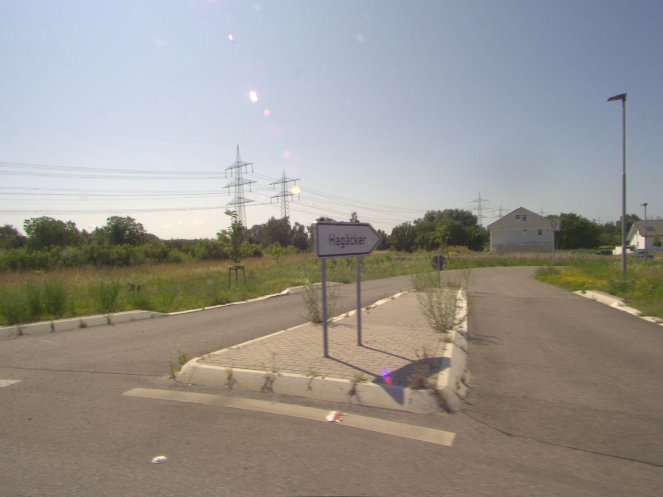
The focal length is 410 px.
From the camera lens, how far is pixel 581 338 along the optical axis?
6893 mm

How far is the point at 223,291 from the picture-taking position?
13406 mm

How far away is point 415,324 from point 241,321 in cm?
368

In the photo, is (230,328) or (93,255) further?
(93,255)

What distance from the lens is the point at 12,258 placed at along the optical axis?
39.6m

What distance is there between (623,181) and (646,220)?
70.6 feet

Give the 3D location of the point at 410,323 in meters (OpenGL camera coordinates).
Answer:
(1.61, -1.47, -8.25)

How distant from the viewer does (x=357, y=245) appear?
5.64 meters

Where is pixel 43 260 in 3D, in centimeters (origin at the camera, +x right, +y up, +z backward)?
(-2917, -115, -4139)

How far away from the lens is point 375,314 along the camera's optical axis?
9417 millimetres

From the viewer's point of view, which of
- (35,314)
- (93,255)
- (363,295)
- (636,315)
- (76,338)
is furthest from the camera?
(93,255)

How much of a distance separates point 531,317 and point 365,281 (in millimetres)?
11428

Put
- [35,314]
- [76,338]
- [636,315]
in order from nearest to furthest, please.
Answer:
1. [76,338]
2. [35,314]
3. [636,315]

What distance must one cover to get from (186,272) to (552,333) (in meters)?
30.4

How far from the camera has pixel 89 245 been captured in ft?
158

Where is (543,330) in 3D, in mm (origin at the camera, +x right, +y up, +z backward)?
(3995, -1496, -7631)

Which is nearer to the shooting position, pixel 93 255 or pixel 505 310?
pixel 505 310

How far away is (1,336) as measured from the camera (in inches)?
291

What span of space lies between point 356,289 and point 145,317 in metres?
8.73

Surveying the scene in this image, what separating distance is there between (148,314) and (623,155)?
15.9m

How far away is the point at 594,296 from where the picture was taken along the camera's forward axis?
1304cm

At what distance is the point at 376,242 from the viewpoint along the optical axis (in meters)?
6.03

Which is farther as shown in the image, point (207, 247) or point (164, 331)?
point (207, 247)
